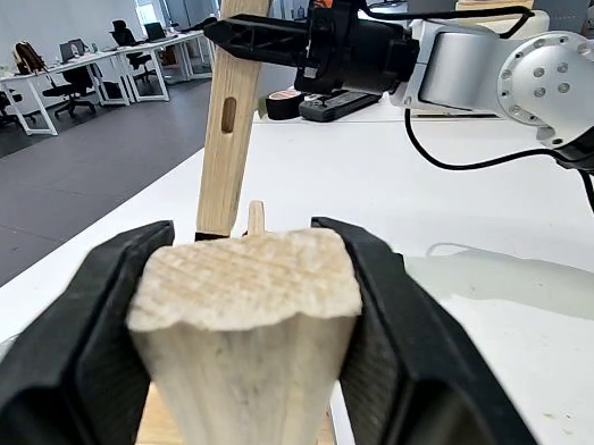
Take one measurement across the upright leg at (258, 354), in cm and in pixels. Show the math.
Physical size ≈ 4.0 cm
Edge pixels: (139, 354), (345, 354)
Apparent size = 345 − 139 = 206 px
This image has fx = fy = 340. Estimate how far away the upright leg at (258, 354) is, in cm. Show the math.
Depth = focal length × physical size / apparent size = 340 × 4.0 / 206 = 6.6 cm
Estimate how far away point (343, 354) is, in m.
0.07
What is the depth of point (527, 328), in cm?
27.2
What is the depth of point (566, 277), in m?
0.31
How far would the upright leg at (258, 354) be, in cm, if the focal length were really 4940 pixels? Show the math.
Depth = focal length × physical size / apparent size = 4940 × 4.0 / 206 = 95.9 cm
